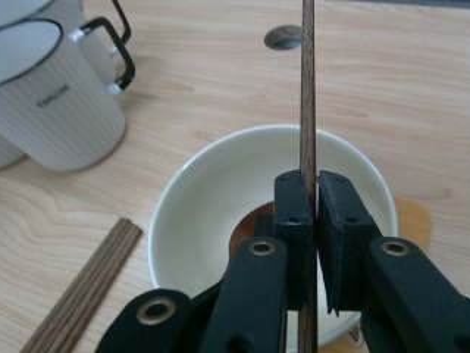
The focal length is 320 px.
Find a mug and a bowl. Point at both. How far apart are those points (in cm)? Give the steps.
Mug: at (41, 97), depth: about 22.3 cm
Bowl: at (219, 187), depth: about 19.7 cm
Offset in the image plane: about 14.5 cm
Depth offset = 22.3 - 19.7 = 2.6 cm
Straight-line distance = sqrt(offset in the image plane^2 + depth offset^2) = sqrt(14.5^2 + 2.6^2) = 14.7 cm
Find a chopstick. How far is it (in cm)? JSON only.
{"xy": [59, 331], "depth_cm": 20.3}
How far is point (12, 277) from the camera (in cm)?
23.3
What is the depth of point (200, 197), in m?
0.189
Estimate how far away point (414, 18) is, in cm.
34.5
